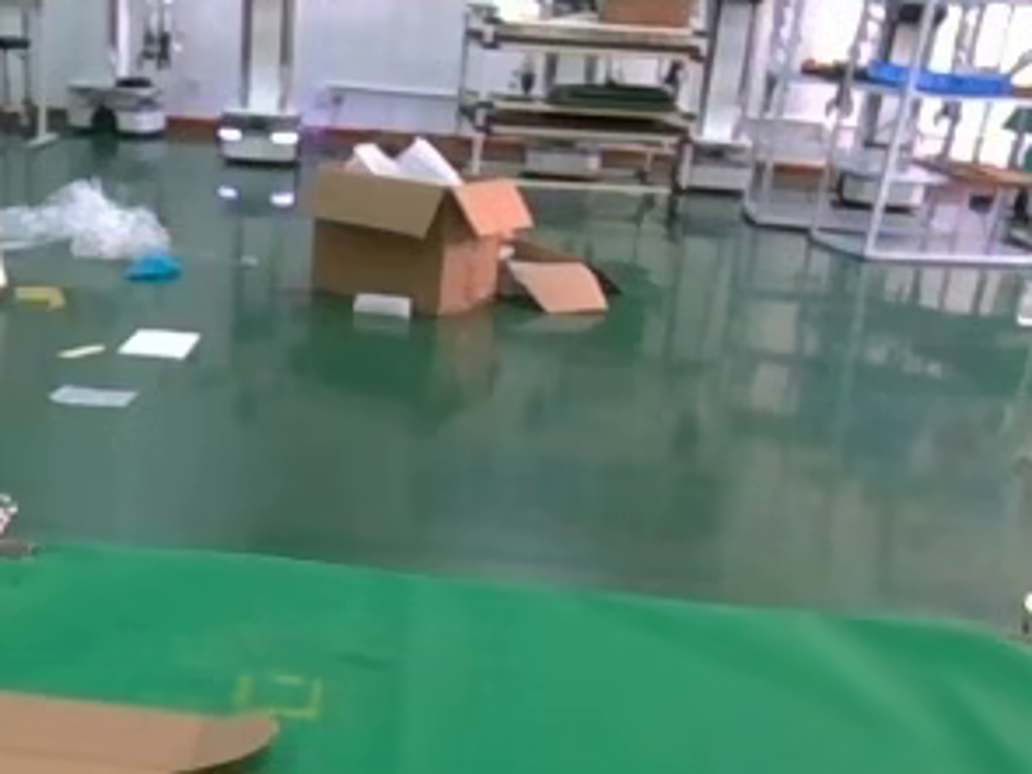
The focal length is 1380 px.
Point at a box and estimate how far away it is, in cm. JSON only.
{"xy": [407, 239], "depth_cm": 402.2}
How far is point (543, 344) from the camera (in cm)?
385.4
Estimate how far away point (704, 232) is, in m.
5.113
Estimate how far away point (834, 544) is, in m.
2.771
